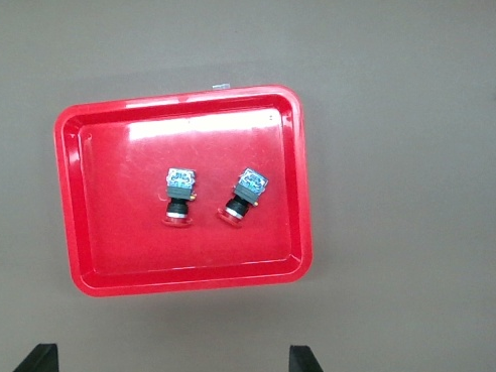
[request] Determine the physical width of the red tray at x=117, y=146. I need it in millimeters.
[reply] 333 mm
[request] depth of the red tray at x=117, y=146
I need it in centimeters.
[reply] 55.1 cm
